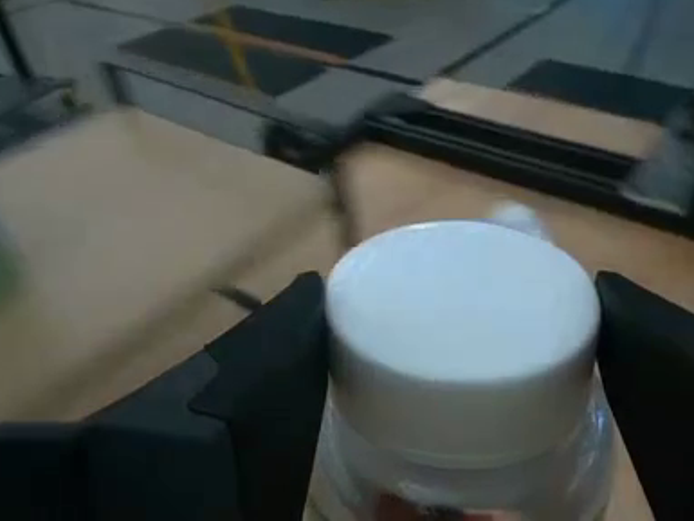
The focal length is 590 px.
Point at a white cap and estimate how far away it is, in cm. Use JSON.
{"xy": [460, 298], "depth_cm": 9.6}
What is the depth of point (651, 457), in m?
0.083
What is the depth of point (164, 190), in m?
0.306
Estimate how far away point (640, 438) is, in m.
0.086
